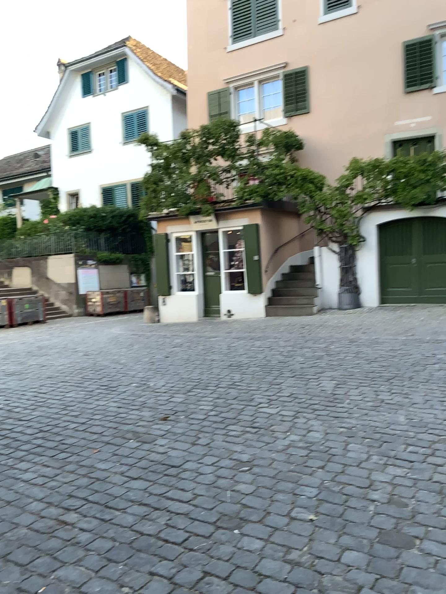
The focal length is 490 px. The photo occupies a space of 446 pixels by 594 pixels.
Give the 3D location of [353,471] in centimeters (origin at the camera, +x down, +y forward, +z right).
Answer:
(113, 308, 82)

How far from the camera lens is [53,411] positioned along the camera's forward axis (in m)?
4.87

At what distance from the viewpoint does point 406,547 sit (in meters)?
2.29

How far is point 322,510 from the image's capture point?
2.63 meters

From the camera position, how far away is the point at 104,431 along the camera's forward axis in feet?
13.6

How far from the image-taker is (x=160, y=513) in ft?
8.92

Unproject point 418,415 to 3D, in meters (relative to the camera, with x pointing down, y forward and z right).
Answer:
(1.01, 3.99, 1.58)

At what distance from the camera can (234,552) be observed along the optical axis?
2.33m

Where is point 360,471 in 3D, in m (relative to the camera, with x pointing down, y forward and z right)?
(1.12, 3.08, 0.86)

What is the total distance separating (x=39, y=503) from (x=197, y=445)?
1184 millimetres

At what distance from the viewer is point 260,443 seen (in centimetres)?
364

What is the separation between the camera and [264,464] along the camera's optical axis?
10.7 feet

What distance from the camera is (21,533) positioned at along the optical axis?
261 centimetres

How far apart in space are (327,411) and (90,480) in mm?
2077
